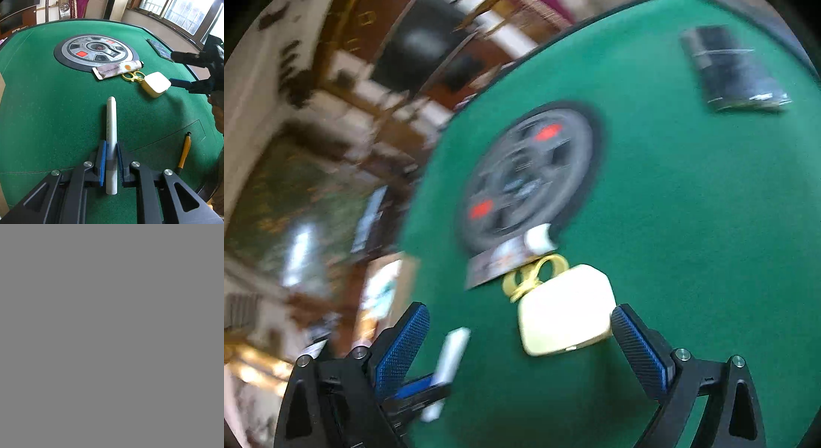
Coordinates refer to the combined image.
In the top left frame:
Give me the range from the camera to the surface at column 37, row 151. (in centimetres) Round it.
Around 10 cm.
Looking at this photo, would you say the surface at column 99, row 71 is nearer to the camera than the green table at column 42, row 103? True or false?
False.
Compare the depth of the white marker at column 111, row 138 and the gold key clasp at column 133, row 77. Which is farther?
The gold key clasp.
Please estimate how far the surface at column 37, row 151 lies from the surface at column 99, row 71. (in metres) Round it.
Around 0.17 m.
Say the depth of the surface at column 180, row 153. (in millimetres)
Around 148 mm.
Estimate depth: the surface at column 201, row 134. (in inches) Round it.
Around 7 in.
